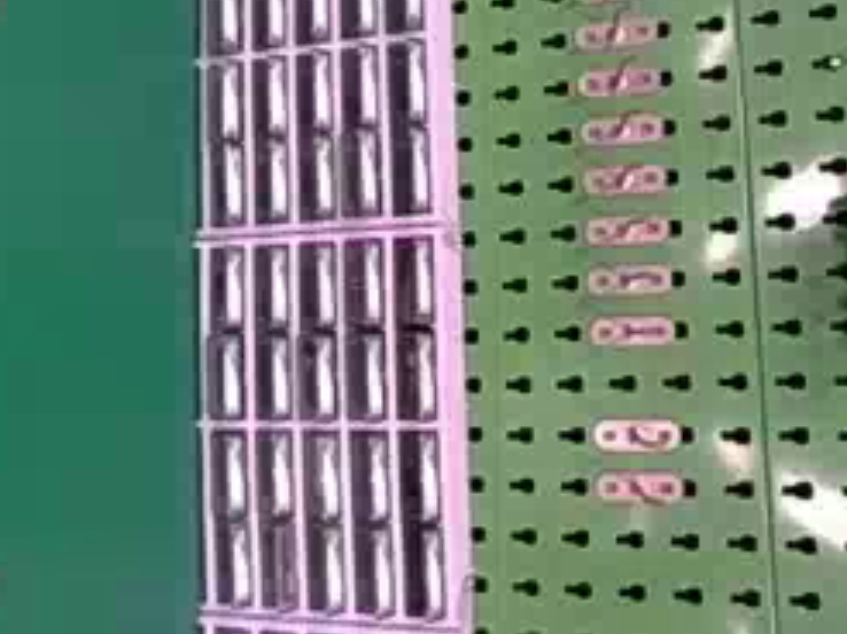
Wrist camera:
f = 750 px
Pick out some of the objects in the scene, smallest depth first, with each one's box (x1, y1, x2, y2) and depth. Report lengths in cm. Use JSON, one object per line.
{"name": "pink pegboard hook", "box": [596, 472, 689, 507], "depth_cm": 71.9}
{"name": "pink pegboard hook", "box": [596, 420, 682, 455], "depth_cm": 72.3}
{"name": "pink pegboard hook", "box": [589, 317, 678, 348], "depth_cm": 73.1}
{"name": "pink pegboard hook", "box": [589, 265, 675, 296], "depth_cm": 73.2}
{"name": "pink pegboard hook", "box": [585, 217, 675, 248], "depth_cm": 73.9}

